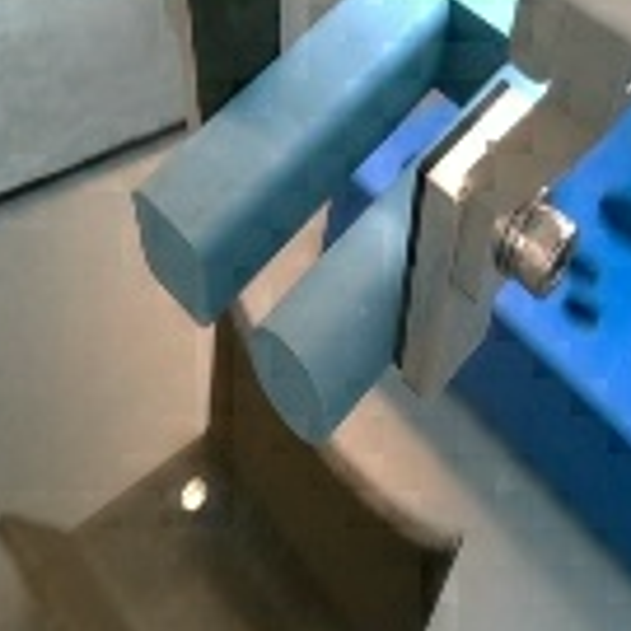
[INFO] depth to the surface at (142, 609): 10.8 in
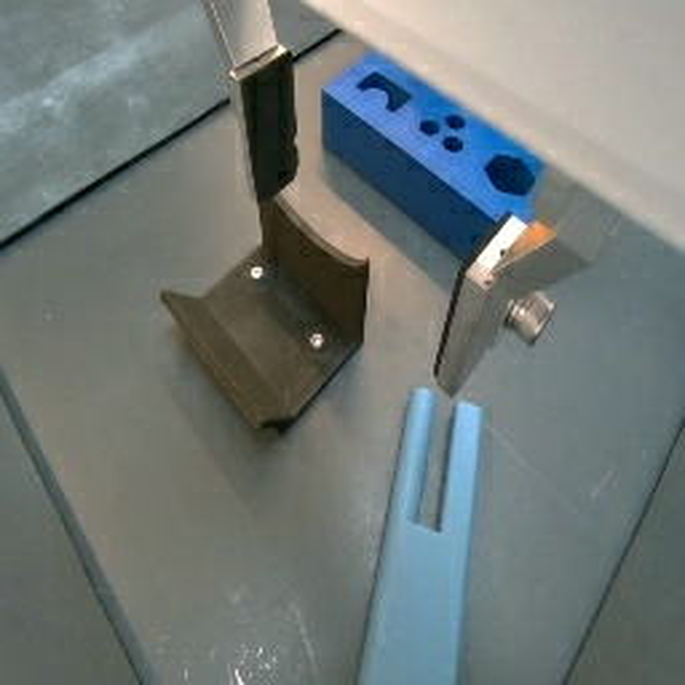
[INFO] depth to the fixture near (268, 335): 13.3 in
